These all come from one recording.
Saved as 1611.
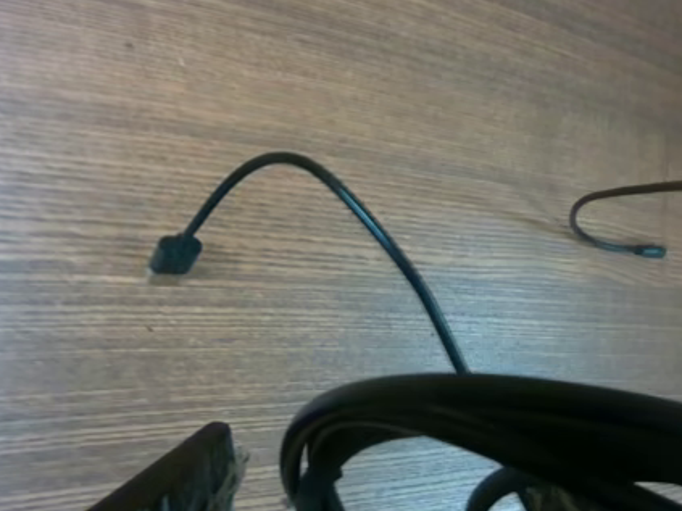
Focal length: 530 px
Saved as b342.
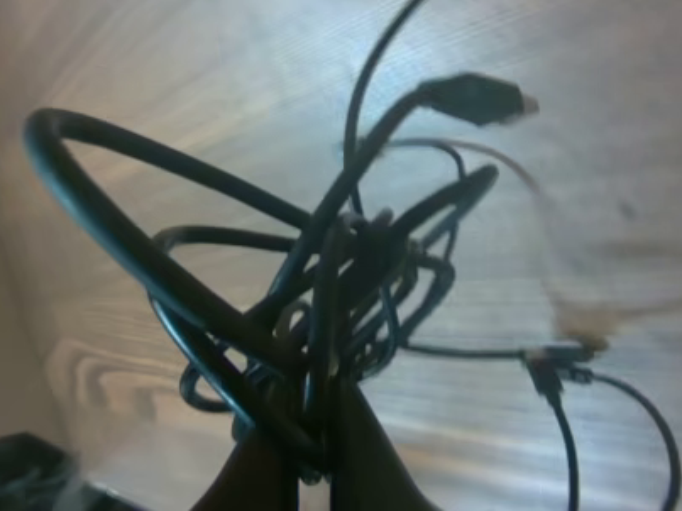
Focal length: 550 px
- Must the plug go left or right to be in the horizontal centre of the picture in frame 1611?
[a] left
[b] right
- [b]
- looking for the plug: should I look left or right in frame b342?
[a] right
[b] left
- [a]
